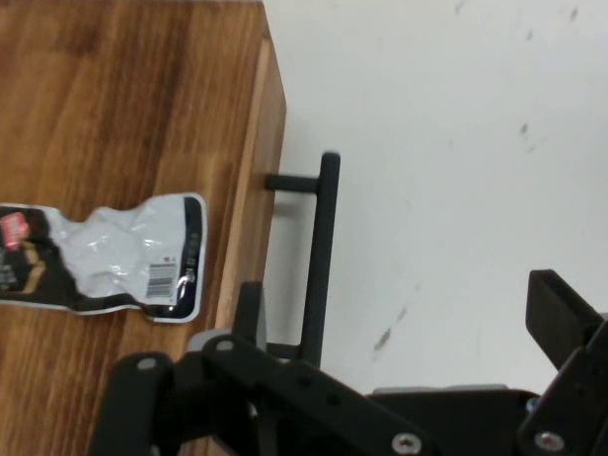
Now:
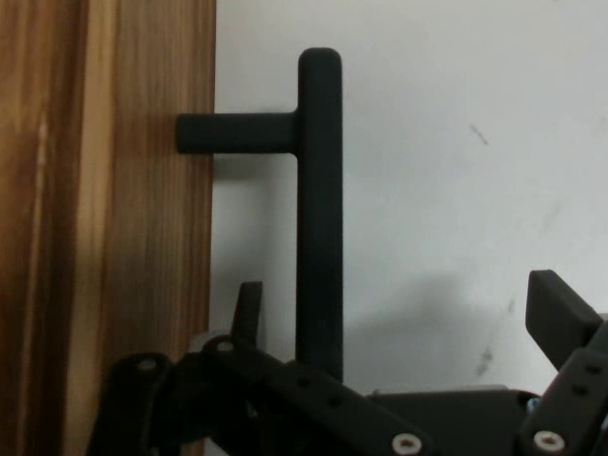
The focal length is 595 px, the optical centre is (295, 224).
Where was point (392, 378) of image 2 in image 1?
[352, 327]
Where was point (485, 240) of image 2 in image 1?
[405, 264]
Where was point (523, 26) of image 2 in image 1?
[434, 165]
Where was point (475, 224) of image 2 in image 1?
[401, 256]
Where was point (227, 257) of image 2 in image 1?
[274, 260]
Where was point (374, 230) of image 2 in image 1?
[351, 254]
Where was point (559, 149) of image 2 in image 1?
[446, 224]
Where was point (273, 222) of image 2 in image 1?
[300, 246]
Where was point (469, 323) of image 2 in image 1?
[393, 303]
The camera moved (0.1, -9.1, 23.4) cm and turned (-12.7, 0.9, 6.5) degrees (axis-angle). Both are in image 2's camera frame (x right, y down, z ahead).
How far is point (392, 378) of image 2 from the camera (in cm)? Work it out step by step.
Match in image 1: (352, 327)
Lens distortion: small
With the camera's turn undone = (352, 327) rotated by (12.7, -0.9, -6.5) degrees = (346, 188)
Shift in y = 188 − 378 = -190 px
Pixels from centre = 188 − 224 = -36 px
Depth = (focal length × move down − pixels from centre × move ahead) / shift = (595 × (-9.1) − (-36) × 23.4) / (-190) = (-5414.5 − (-842.4)) / (-190) = -4572.1 / (-190) = 24.1 cm
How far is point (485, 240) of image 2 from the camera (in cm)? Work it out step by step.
Match in image 1: (405, 264)
Lens distortion: small
With the camera's turn undone = (405, 264) rotated by (12.7, -0.9, -6.5) degrees = (393, 119)
Shift in y = 119 − 240 = -121 px
Pixels from centre = 119 − 224 = -105 px
Depth = (focal length × move down − pixels from centre × move ahead) / shift = (595 × (-9.1) − (-105) × 23.4) / (-121) = (-5414.5 − (-2457)) / (-121) = -2957.5 / (-121) = 24.4 cm
